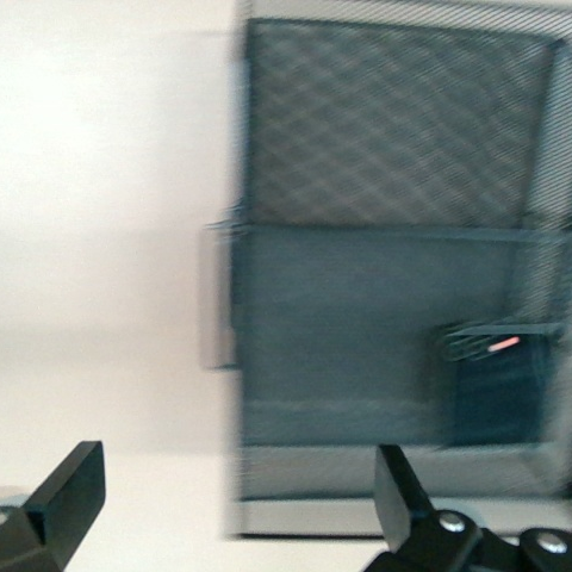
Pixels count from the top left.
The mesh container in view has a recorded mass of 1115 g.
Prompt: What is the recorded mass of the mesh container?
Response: 1115 g

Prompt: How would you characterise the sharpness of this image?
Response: Blurry, as if from motion

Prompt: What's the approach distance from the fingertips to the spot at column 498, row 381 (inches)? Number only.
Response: 9.9

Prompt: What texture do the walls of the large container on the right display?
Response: A fine mesh pattern

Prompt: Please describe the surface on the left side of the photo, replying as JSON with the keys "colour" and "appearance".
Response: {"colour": "white", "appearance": "plain and smooth"}

